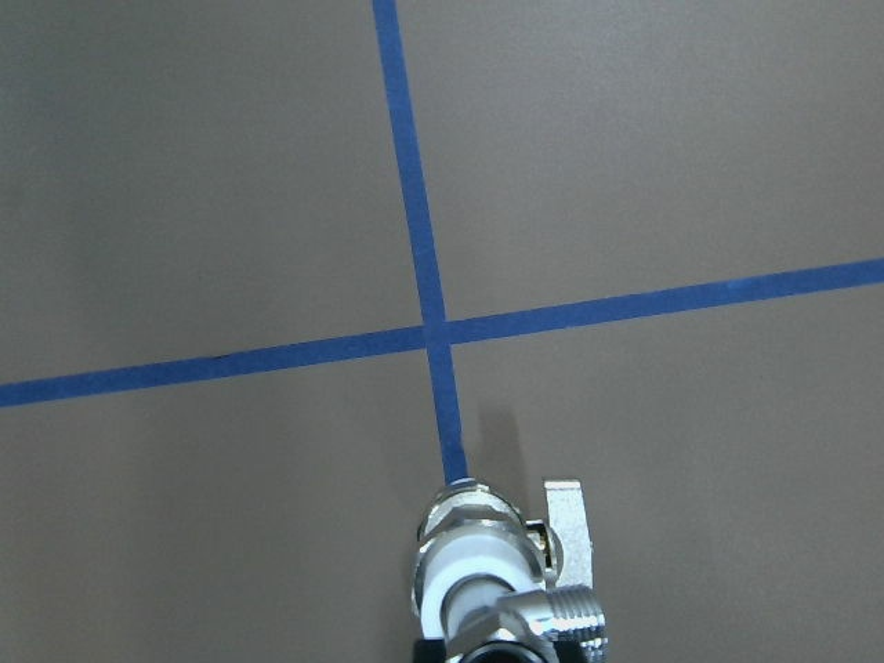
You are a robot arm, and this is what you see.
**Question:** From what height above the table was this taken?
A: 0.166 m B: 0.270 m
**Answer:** B: 0.270 m

